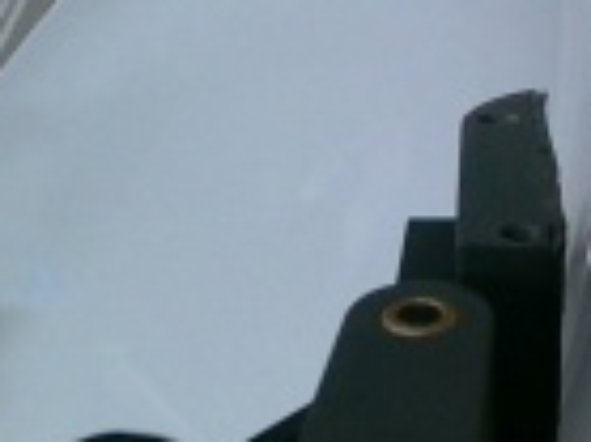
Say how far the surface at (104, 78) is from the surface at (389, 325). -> Roughly 17.4 centimeters.
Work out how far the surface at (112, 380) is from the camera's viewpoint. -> Close to 20.4 centimeters.
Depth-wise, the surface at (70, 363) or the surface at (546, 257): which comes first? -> The surface at (546, 257), I think.
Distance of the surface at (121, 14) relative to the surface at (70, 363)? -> approx 8.0 centimeters
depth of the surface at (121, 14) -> About 22.8 centimeters from the camera.
